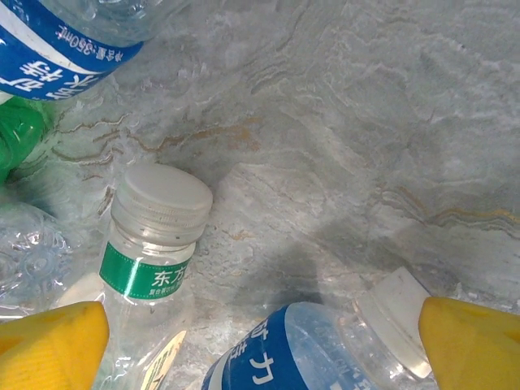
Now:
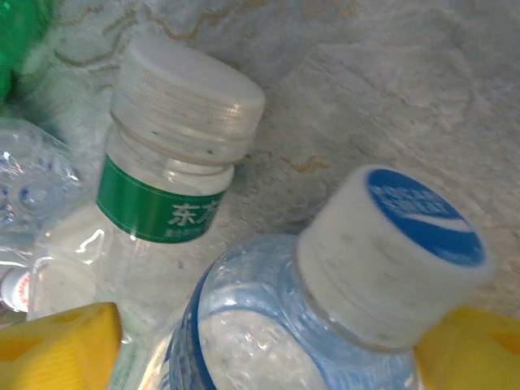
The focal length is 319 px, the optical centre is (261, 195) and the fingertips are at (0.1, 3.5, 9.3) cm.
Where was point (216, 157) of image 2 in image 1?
[182, 240]
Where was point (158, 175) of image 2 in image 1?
[143, 254]
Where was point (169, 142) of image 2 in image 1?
[151, 235]
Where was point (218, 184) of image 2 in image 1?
[184, 256]
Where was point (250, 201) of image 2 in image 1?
[203, 259]
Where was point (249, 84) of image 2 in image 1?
[200, 188]
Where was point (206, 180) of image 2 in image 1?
[176, 254]
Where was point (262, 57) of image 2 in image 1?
[206, 167]
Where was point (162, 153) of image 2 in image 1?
[147, 241]
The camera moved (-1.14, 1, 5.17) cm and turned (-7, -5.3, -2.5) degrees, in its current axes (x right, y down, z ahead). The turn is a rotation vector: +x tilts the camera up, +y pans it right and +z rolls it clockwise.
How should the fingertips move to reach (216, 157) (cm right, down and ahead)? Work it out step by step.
Match in image 1: (182, 240)
Lens distortion: small
With the camera's turn undone = (182, 240) rotated by (7, 5.3, 2.5) degrees = (212, 198)
Disparity in y = 198 - 157 = 41 px
Pixels from centre = 198 - 195 = 3 px
Depth = (focal length * move down - pixels from centre * move ahead) / disparity = (319 * 1 - 3 * 5.17) / 41 = (319 - 15.51) / 41 = 303.49 / 41 = 7.4 cm
Right of the camera = (x - centre x) * depth / focal length = (216 - 261) * 7.4 / 319 = -1.0 cm
Down from the camera = (y - centre y) * depth / focal length = (157 - 195) * 7.4 / 319 = -0.9 cm
From the fingertips = (right, down, depth) - fingertips = (-1.0, -0.9, 7.4) - (0.1, 3.5, 9.3) = (-1.1, -4.4, -1.9) cm
Is that point where the fingertips would close? no
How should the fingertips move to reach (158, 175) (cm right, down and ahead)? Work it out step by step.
Match in image 1: (143, 254)
Lens distortion: small
With the camera's turn undone = (143, 254) rotated by (7, 5.3, 2.5) degrees = (175, 209)
Disparity in y = 209 - 175 = 34 px
Pixels from centre = 209 - 195 = 14 px
Depth = (focal length * move down - pixels from centre * move ahead) / disparity = (319 * 1 - 14 * 5.17) / 34 = (319 - 72.38) / 34 = 246.62 / 34 = 7.3 cm
Right of the camera = (x - centre x) * depth / focal length = (158 - 261) * 7.3 / 319 = -2.4 cm
Down from the camera = (y - centre y) * depth / focal length = (175 - 195) * 7.3 / 319 = -0.5 cm
From the fingertips = (right, down, depth) - fingertips = (-2.4, -0.5, 7.3) - (0.1, 3.5, 9.3) = (-2.5, -4.0, -2.0) cm
Is that point where the fingertips would close? no
